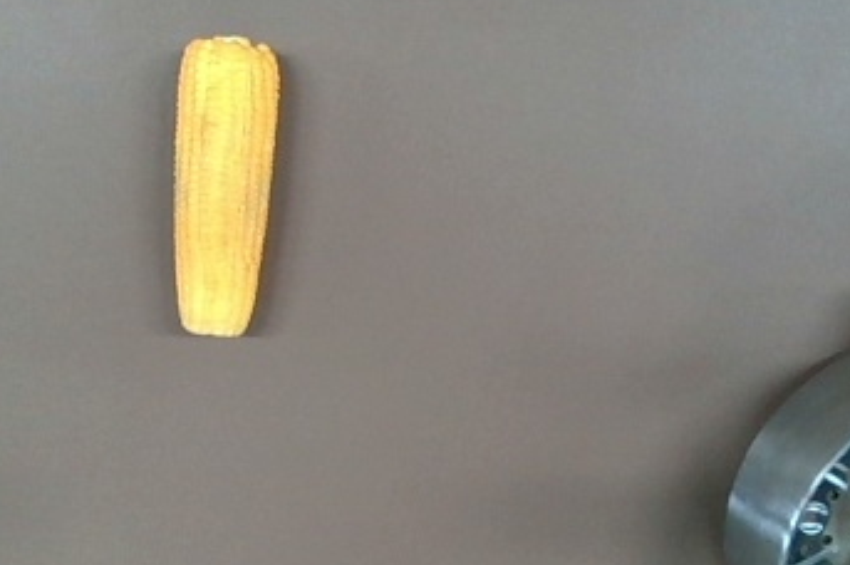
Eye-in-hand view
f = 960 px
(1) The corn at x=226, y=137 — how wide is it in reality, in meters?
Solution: 0.047 m
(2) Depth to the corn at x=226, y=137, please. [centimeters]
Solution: 48.3 cm
